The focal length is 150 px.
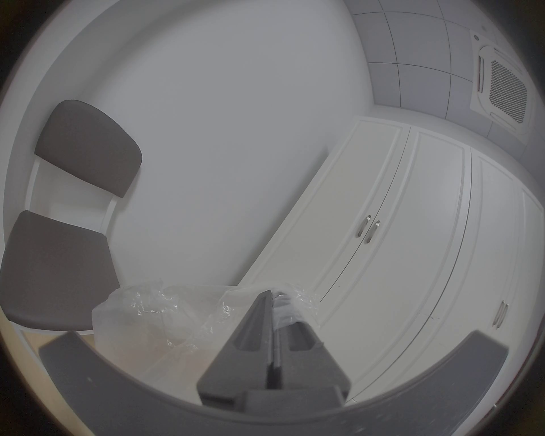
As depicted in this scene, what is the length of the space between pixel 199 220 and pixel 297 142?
76.8cm

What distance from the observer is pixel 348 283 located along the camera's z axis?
51.6cm

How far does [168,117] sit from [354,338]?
109.9 centimetres

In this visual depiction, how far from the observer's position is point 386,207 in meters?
0.54

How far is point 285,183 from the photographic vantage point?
1.00m

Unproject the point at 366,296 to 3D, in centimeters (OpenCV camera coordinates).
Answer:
(35.8, 30.0, 46.1)

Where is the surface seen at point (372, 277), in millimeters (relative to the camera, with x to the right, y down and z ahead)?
(389, 228, 476)

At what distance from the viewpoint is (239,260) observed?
3.392 ft

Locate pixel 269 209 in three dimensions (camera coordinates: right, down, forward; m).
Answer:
(-0.018, -0.062, 1.003)

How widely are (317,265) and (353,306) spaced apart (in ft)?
0.74

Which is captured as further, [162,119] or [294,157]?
[294,157]

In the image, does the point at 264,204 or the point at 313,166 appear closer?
the point at 264,204

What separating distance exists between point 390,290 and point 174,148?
39.32 inches

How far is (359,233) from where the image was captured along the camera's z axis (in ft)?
1.84

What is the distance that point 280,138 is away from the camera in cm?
79.9

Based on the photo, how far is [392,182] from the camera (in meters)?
0.56

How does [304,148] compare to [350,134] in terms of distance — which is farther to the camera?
[304,148]

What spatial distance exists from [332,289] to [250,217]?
618 millimetres

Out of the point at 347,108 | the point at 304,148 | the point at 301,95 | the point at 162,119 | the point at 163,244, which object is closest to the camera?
the point at 162,119

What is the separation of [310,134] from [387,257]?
2.927 feet

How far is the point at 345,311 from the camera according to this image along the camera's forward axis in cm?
47.6

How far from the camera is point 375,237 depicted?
0.53 m

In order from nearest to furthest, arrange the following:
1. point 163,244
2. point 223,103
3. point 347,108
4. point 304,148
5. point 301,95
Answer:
point 223,103, point 163,244, point 301,95, point 304,148, point 347,108
